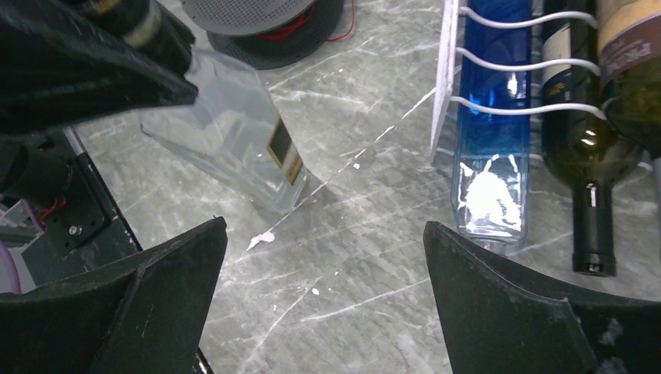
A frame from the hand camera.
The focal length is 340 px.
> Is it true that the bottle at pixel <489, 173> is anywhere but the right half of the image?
No.
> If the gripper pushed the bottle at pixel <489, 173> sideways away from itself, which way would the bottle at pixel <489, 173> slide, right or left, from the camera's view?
Right.
